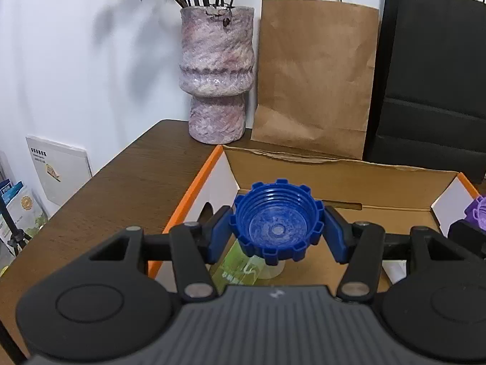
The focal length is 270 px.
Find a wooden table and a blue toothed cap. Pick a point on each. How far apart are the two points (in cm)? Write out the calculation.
Wooden table: pixel (130, 180), depth ~ 35.3 cm
Blue toothed cap: pixel (277, 223), depth ~ 14.7 cm
Gap across the image ~ 22.0 cm
Depth gap = 35.3 - 14.7 = 20.6 cm
Distance = sqrt(gap across the image**2 + depth gap**2) = sqrt(22.0**2 + 20.6**2) = 30.1 cm
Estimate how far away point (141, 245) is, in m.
0.08
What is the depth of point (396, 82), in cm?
37.8
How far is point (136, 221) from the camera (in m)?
0.28
